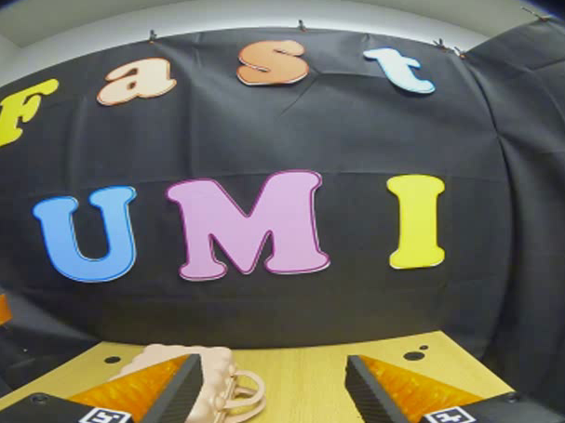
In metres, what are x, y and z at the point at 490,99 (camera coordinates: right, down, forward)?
(0.725, -0.480, 0.777)

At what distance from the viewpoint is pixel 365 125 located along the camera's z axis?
0.743 metres

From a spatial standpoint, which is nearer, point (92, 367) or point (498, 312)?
point (92, 367)

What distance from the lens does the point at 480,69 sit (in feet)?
2.601

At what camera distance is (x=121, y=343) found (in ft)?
2.418

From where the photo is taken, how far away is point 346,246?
72.2 cm

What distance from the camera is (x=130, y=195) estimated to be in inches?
27.42

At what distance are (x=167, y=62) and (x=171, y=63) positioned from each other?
0.020 meters

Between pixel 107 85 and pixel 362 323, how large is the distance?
1.079m

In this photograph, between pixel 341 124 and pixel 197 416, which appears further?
pixel 341 124

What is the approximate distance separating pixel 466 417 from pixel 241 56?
37.03 inches

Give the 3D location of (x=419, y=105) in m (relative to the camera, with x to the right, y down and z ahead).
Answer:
(0.401, -0.367, 0.758)

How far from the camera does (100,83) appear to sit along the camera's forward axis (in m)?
0.692

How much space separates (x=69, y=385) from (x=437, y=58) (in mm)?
1570

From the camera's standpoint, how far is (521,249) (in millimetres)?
705

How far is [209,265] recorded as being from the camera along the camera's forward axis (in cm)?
70.3

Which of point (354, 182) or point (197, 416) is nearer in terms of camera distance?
point (197, 416)
